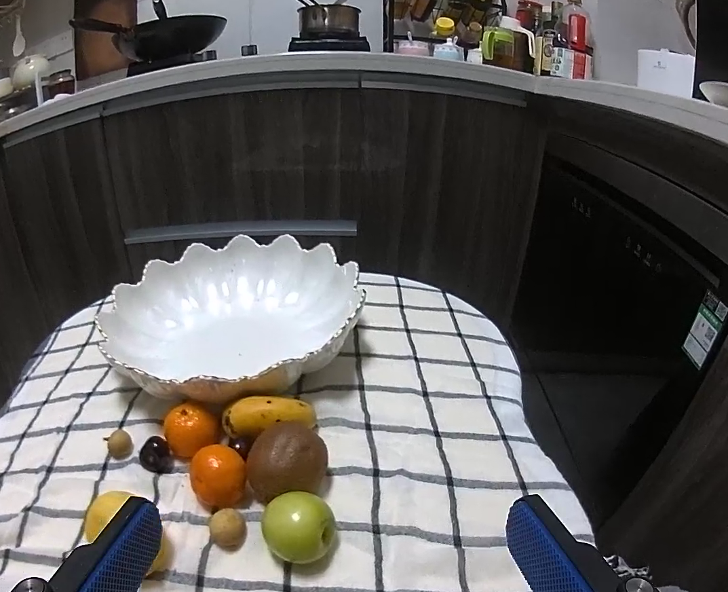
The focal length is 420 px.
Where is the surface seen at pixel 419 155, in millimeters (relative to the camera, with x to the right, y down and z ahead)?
(123, -312, 885)

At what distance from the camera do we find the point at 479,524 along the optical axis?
0.269m

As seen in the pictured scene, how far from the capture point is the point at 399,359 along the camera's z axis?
0.444 metres

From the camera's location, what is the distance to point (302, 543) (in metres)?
0.220

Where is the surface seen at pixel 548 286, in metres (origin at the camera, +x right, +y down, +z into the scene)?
(0.395, -0.033, 0.844)

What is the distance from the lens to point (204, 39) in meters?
0.962

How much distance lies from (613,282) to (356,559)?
57.5cm

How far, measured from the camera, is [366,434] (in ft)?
1.144

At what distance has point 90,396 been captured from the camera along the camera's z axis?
1.207 ft

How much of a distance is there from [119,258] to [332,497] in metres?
0.970

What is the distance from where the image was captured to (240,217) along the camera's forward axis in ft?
3.129

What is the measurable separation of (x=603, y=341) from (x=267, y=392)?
1.824 feet

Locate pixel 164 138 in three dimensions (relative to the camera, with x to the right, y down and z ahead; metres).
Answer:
(-0.441, -0.383, 0.842)

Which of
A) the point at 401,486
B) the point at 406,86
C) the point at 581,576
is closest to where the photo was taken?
the point at 581,576

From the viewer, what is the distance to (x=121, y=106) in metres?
0.791

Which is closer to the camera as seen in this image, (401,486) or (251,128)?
(401,486)

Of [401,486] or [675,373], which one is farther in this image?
[675,373]

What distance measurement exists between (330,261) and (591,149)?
0.513 metres

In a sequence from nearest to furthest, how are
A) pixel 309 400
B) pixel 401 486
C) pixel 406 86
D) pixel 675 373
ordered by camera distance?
pixel 401 486
pixel 309 400
pixel 675 373
pixel 406 86

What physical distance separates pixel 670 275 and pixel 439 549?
0.453m

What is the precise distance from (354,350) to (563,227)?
0.555 metres

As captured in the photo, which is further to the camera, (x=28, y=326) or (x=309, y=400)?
(x=28, y=326)

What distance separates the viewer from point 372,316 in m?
0.515
